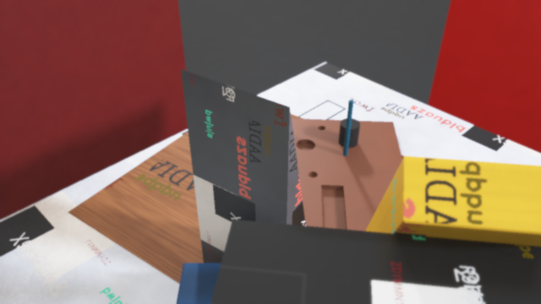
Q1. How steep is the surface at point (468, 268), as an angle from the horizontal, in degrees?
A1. ~0 deg

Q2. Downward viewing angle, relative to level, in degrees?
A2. ~37 deg

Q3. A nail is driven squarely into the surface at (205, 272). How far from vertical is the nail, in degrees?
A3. ~0 deg

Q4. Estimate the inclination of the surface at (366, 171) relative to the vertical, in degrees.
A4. ~90 deg

